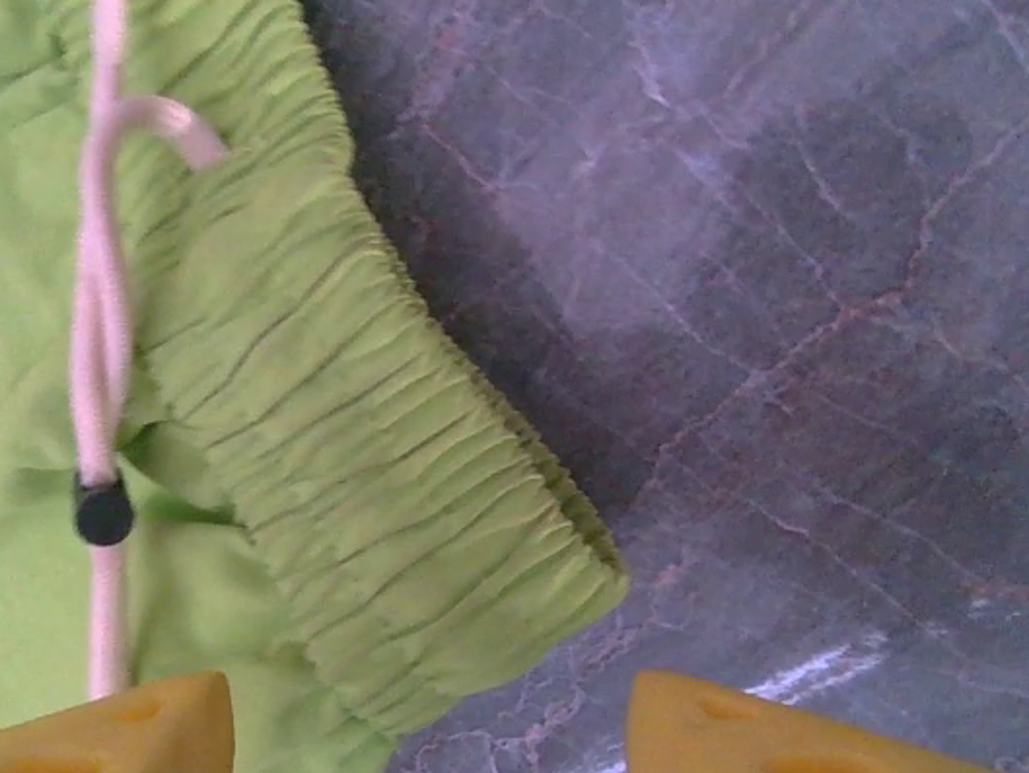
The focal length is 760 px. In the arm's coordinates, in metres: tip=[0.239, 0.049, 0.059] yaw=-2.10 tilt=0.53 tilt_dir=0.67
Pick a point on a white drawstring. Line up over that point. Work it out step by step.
White drawstring: at (102, 341)
Going straight down, the gripper lands at: (495, 635)
Offset right in the image ≈ -0.065 m
Offset up in the image ≈ 0.038 m
Image right, in the arm's axes = (cos(yaw), sin(yaw)) = (cos(-2.10), sin(-2.10)) = (-0.505, -0.863)
Image up, in the arm's axes = (-sin(yaw), cos(yaw)) = (0.863, -0.505)
Move = offset right × image right + offset up × image up = -0.065 × (-0.505, -0.863) + 0.038 × (0.863, -0.505) = (0.066, 0.037) m
Goal = tip + move = (0.239, 0.049) + (0.066, 0.037) = (0.305, 0.086) m
Distance to move = √(0.066² + 0.037²) = 0.076 m
Already lined up (within 0.02 m)? 0.076 ≥ 0.02, so no
